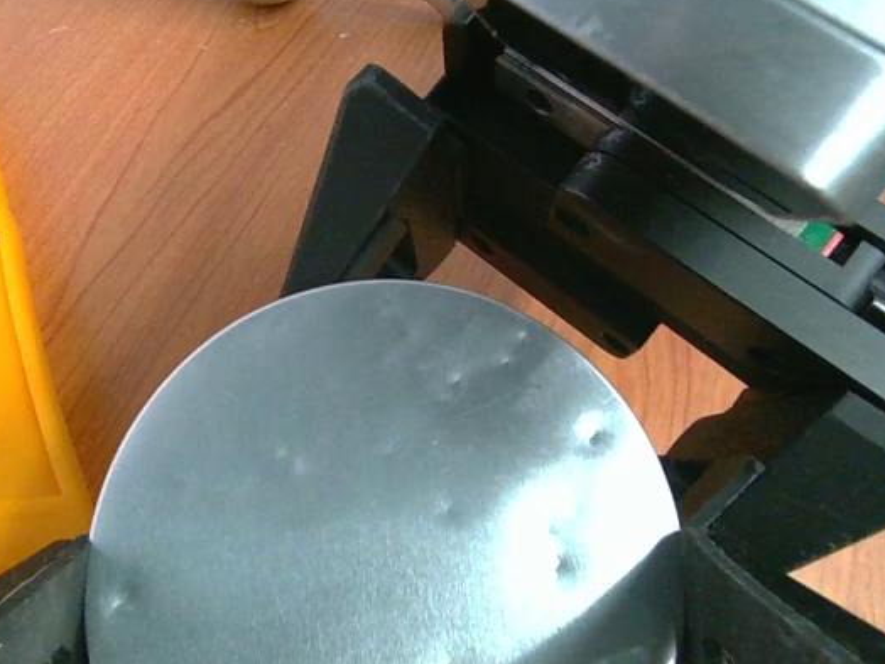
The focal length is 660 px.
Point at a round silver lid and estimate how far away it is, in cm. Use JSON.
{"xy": [384, 524], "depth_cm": 9.3}
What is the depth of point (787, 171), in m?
0.052
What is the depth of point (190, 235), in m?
0.243
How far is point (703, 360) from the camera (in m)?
0.228
